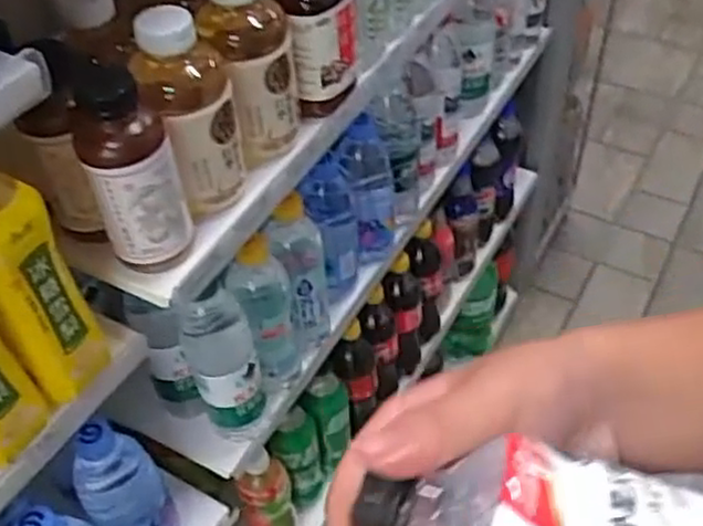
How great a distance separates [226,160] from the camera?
59.4 cm

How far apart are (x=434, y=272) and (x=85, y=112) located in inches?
28.67

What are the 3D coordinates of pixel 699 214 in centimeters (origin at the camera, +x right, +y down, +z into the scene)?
(91.8, -12.7, 205.4)

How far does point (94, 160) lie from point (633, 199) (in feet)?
6.072

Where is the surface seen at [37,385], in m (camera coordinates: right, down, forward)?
(-0.218, 0.085, 0.542)

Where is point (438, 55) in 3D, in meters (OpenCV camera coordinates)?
(0.114, -0.272, 1.023)

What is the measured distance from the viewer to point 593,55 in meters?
1.729

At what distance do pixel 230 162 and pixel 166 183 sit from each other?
0.075 metres

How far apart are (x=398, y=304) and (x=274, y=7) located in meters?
0.527

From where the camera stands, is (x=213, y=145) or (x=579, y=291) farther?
(x=579, y=291)

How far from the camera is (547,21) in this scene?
4.272 feet

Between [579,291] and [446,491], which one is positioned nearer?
[446,491]

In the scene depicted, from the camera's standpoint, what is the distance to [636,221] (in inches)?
80.71

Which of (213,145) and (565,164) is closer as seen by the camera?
(213,145)

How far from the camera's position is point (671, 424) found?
0.333 m

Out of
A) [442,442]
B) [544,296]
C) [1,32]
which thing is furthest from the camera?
[544,296]

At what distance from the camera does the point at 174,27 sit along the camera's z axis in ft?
1.748

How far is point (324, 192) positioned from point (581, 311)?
3.835 ft

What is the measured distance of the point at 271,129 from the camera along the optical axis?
65.0 cm

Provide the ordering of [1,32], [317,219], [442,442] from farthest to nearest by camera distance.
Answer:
[317,219], [1,32], [442,442]

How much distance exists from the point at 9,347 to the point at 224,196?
7.73 inches

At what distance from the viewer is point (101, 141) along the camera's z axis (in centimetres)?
51.0

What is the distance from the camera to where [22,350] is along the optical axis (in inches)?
20.43
